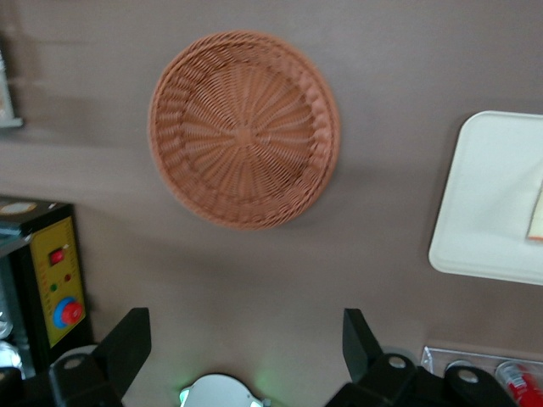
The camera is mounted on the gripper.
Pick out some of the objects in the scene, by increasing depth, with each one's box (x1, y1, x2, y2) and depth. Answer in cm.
1. white plastic tray: [429, 111, 543, 285]; 50.8 cm
2. brown wicker basket: [149, 31, 339, 229]; 53.0 cm
3. red can: [495, 361, 543, 407]; 55.7 cm
4. black yellow machine: [0, 196, 92, 378]; 58.3 cm
5. clear plastic container: [421, 347, 543, 387]; 62.1 cm

